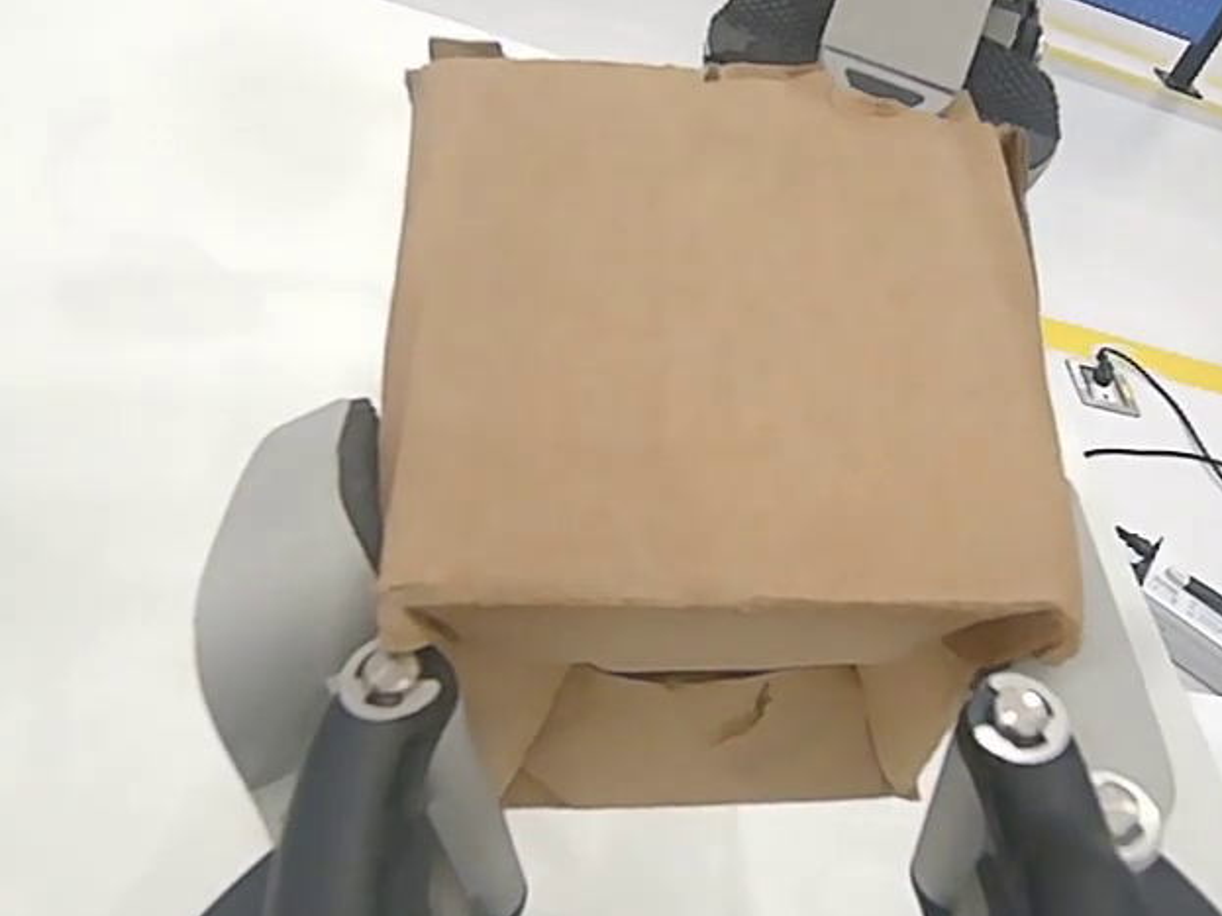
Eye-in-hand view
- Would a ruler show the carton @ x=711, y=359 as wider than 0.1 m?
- Nope.
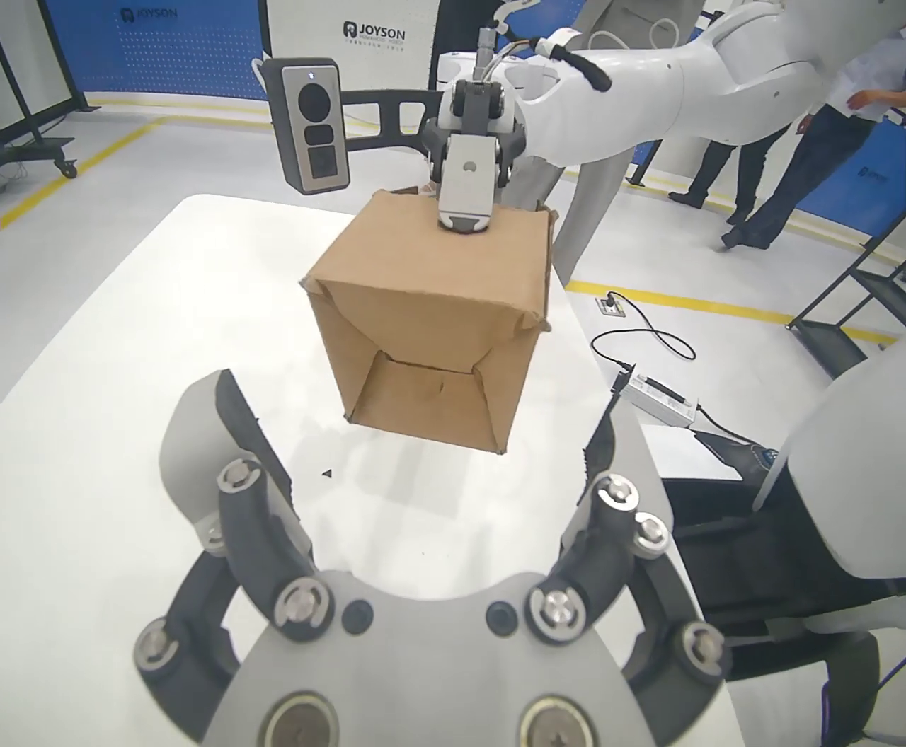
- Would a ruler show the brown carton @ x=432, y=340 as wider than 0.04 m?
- Yep.
